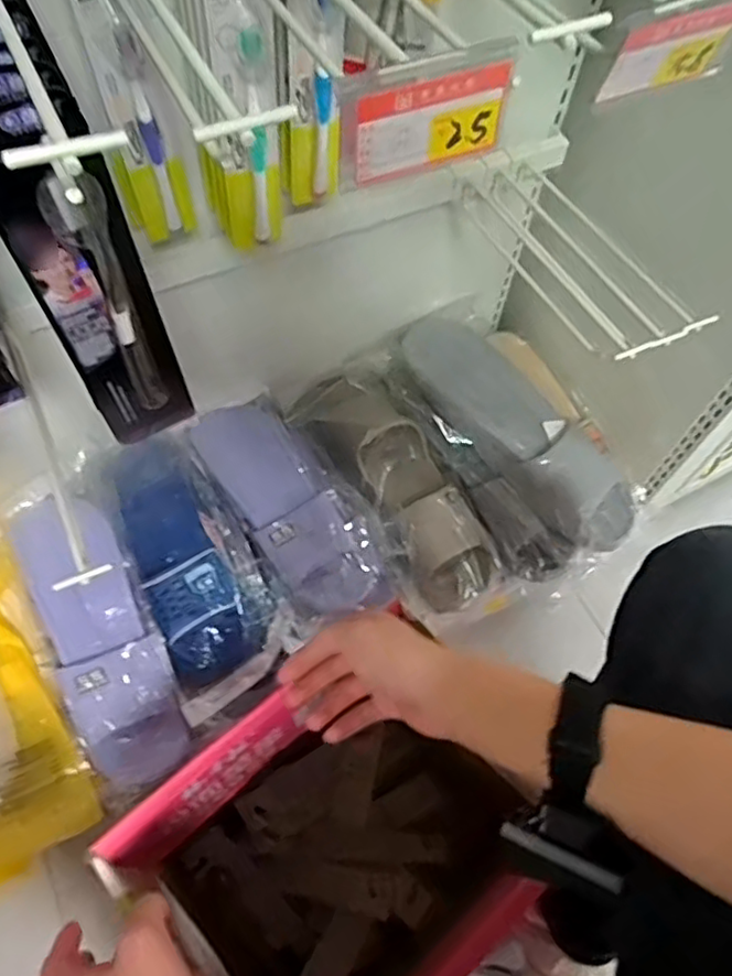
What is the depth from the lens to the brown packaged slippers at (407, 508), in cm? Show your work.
Opposite edges: (321, 381), (481, 598)
Physical size across the view ≈ 35.5 cm
Apparent size = sqrt((481 - 321)^2 + (598 - 381)^2) = 270 px
Focal length ≈ 690 px
Distance from the camera = focal length * physical size / apparent size = 690 * 35.5 / 270 = 90.7 cm
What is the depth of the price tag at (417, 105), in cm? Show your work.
Opposite edges: (340, 129), (512, 87)
Physical size across the view ≈ 7.3 cm
Apparent size = sqrt((512 - 340)^2 + (129 - 87)^2) = 177 px
Distance from the camera = focal length * physical size / apparent size = 690 * 7.3 / 177 = 28.5 cm
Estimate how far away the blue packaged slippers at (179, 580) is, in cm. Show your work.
Opposite edges: (141, 440), (234, 673)
Physical size across the view ≈ 29.6 cm
Apparent size = sqrt((234 - 141)^2 + (673 - 440)^2) = 251 px
Distance from the camera = focal length * physical size / apparent size = 690 * 29.6 / 251 = 81.4 cm
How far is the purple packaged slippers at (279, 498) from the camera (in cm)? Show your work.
Opposite edges: (231, 405), (365, 608)
Physical size across the view ≈ 30.9 cm
Apparent size = sqrt((365 - 231)^2 + (608 - 405)^2) = 243 px
Distance from the camera = focal length * physical size / apparent size = 690 * 30.9 / 243 = 87.7 cm
